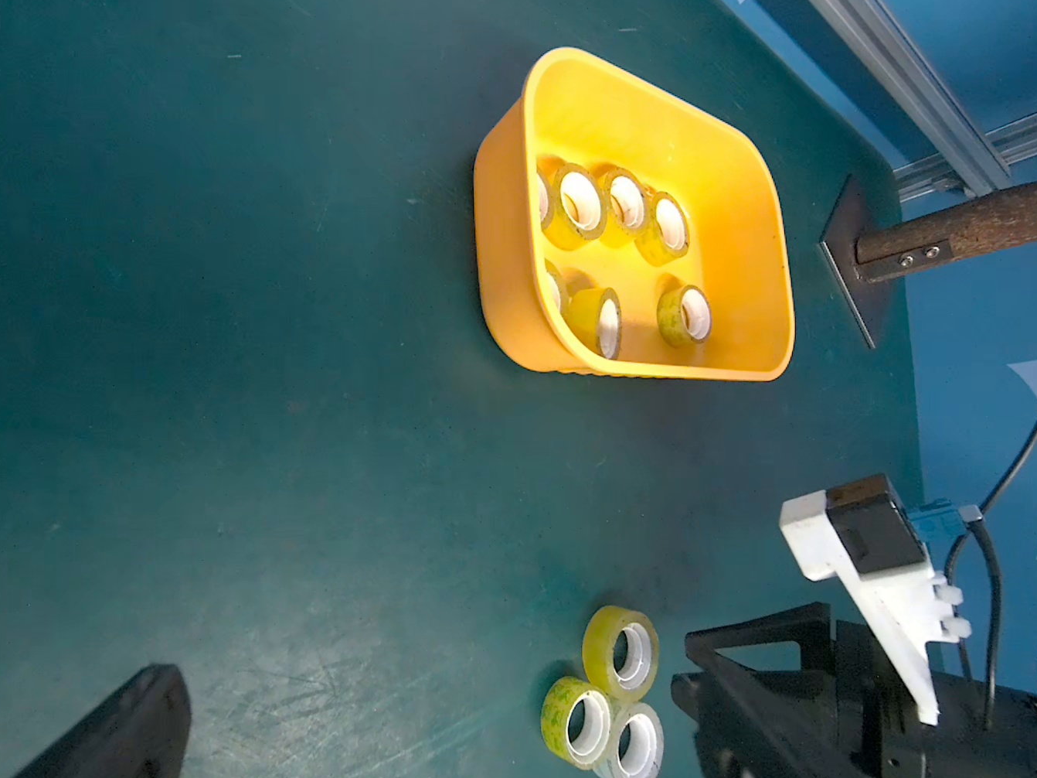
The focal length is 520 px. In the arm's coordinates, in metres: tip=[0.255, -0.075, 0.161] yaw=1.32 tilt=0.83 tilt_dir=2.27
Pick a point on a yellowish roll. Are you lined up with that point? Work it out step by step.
Yellowish roll: at (614, 623)
Where the gripper would land if lowered straight down: (256, 550)
Gap right in the image ≈ 0.201 m
Gap up in the image ≈ -0.053 m
Image right, in the arm's axes = (cos(yaw), sin(yaw)) = (cos(1.32), sin(1.32)) = (0.248, 0.969)
Image up, in the arm's axes = (-sin(yaw), cos(yaw)) = (-0.969, 0.248)
Move = gap right · image right + gap up · image up = 0.201 · (0.248, 0.969) + (-0.053) · (-0.969, 0.248) = (0.101, 0.182) m
Goal = tip + move = (0.255, -0.075) + (0.101, 0.182) = (0.356, 0.107) m
Distance to move = √(0.101² + 0.182²) = 0.208 m
Lined up (within 0.02 m)? 0.208 ≥ 0.02, so no
